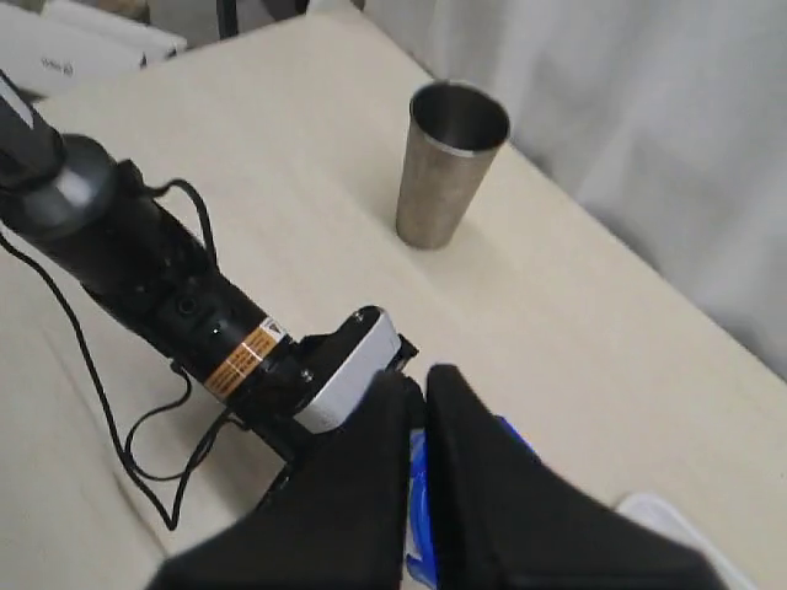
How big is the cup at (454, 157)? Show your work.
Physical size ~ 16.3 cm
Edge pixels: (443, 246), (464, 84)
Size in pixels = sqrt((464 - 443)**2 + (246 - 84)**2) = 163 px
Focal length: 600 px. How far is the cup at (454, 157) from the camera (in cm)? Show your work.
Distance = focal length * physical size / size in pixels = 600 * 16.3 / 163 = 60.0 cm
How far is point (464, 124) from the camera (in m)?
0.58
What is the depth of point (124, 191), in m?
0.31
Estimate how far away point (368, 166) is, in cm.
70.4
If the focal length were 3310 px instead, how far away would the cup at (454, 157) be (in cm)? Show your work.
Distance = focal length * physical size / size in pixels = 3310 * 16.3 / 163 = 331.0 cm
